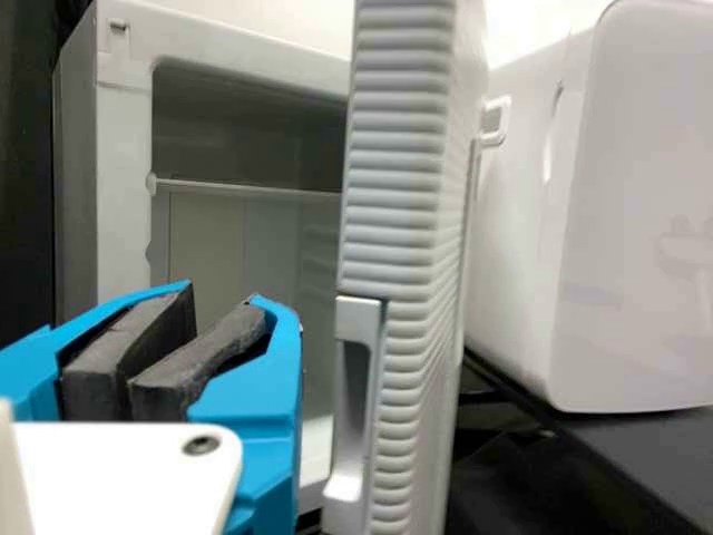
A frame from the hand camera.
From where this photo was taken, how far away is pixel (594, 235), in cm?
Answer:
The distance from the camera to pixel (594, 235) is 41.7 cm.
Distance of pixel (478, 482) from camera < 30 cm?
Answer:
no
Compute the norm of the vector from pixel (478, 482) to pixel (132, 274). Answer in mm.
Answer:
The real-world distance between pixel (478, 482) and pixel (132, 274) is approximately 442 mm.
